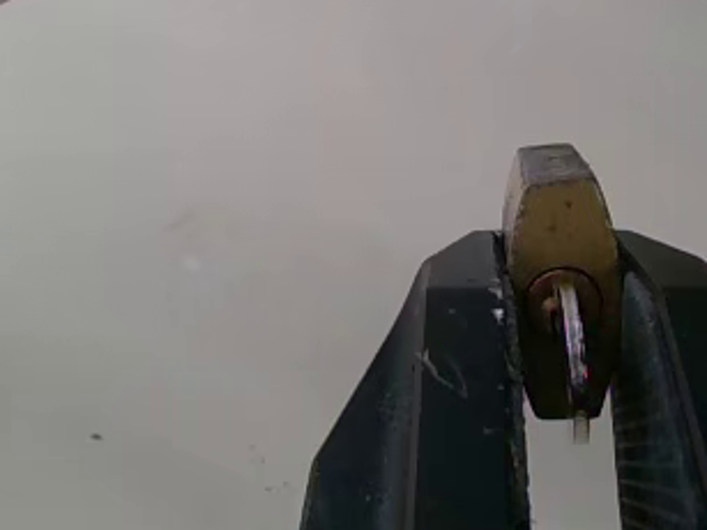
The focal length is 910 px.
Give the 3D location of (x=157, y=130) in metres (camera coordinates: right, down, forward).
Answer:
(-0.059, -0.042, 0.285)

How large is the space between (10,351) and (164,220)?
61 millimetres

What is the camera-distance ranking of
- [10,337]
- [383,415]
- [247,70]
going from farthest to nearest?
[247,70] → [10,337] → [383,415]

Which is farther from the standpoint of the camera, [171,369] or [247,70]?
[247,70]

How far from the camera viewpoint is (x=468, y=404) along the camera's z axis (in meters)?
0.068

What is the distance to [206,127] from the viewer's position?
0.968 feet

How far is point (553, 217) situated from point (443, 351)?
0.023 m

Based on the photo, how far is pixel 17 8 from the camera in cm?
30.4

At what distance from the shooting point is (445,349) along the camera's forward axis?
0.073m

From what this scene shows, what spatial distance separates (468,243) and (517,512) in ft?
0.121

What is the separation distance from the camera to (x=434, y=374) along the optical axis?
0.071m

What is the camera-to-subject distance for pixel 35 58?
289 mm

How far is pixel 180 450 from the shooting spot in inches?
8.15

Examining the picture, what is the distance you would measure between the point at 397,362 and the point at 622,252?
27 mm

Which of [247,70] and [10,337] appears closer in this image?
[10,337]

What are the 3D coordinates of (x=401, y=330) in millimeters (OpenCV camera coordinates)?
(4, 6, 80)

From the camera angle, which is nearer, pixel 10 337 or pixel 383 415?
pixel 383 415

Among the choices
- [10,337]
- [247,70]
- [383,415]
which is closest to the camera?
[383,415]

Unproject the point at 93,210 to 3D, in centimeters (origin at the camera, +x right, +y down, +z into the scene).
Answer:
(-6.8, -1.5, 25.2)

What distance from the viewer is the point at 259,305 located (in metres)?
0.248

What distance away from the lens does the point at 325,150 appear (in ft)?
1.014

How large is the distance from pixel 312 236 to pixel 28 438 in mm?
104
